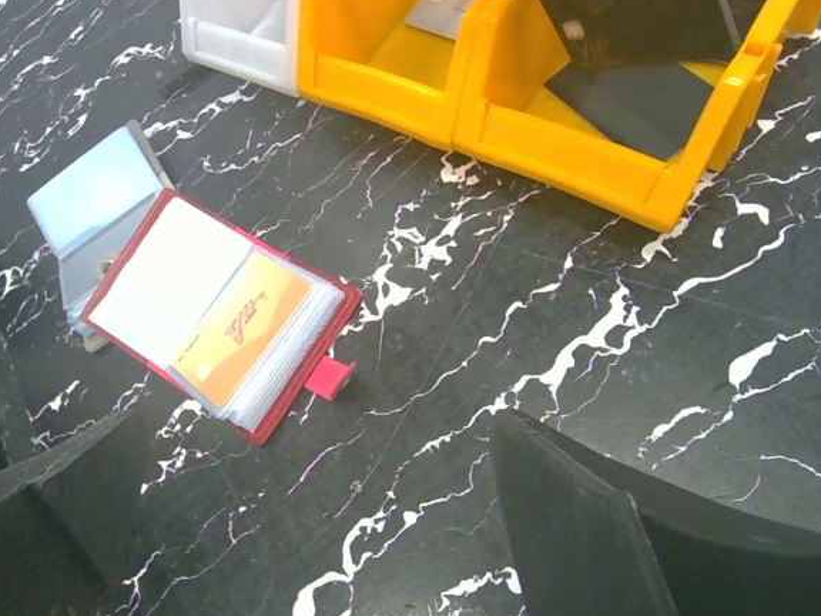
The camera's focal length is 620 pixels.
In a left-right mirrored copy of this photo, which side shows the gold VIP card @ (x=264, y=294), left or right? right
Drag the gold VIP card @ (x=264, y=294) horizontally toward the nearest side edge of the frame. Which of its sides is at the front, right or left? left
